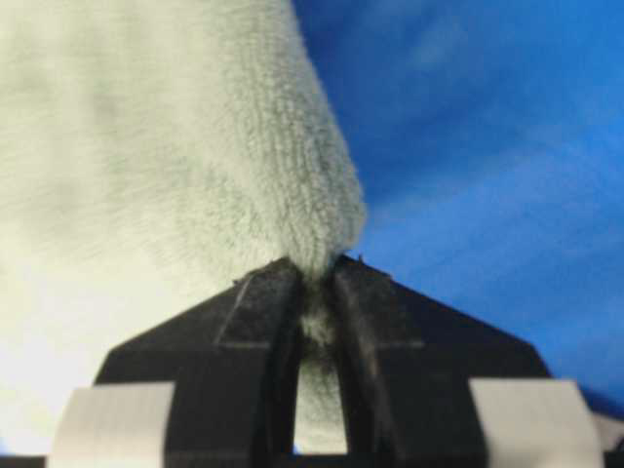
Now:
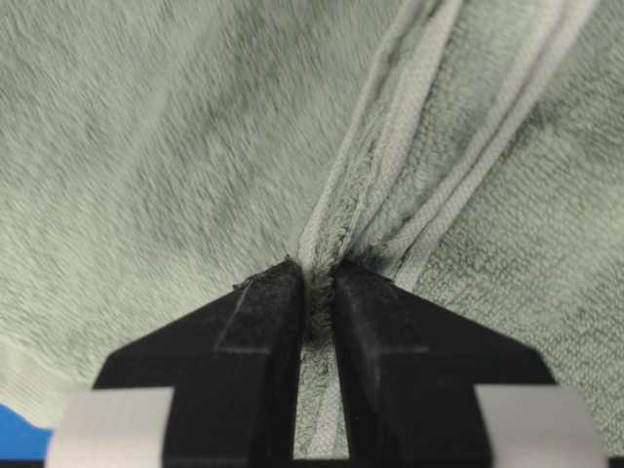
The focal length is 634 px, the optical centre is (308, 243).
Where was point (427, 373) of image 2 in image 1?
on the gripper
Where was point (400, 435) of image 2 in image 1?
on the gripper
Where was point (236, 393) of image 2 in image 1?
on the gripper
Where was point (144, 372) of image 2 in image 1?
on the gripper
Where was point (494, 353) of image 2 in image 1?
on the gripper
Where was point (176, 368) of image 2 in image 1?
on the gripper
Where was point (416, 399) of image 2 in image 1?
on the gripper
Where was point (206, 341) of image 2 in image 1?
on the gripper
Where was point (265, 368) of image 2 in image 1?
on the gripper
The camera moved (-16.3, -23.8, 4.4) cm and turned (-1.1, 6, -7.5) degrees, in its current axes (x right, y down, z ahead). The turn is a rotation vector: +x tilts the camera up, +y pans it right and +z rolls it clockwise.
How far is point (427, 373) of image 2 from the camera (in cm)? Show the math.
Match in image 1: it moves with the camera, so can't triangulate
Depth ≈ 8.2 cm
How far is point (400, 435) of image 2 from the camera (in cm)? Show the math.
Match in image 1: it moves with the camera, so can't triangulate
Depth ≈ 8.0 cm
